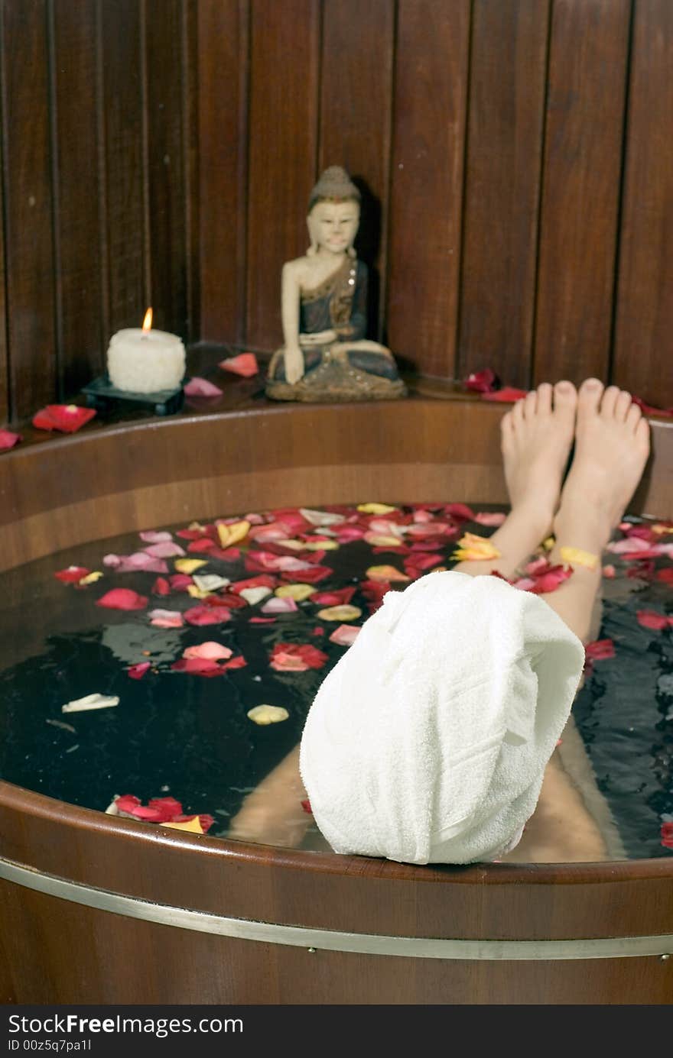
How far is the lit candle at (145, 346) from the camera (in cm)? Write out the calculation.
Opposite edges: (150, 308), (150, 394)
Real size ≈ 16.1 cm
Apparent size = 394 − 308 = 86 px
Focal length ≈ 1520 px
Depth = focal length × real size / apparent size = 1520 × 16.1 / 86 = 284.6 cm
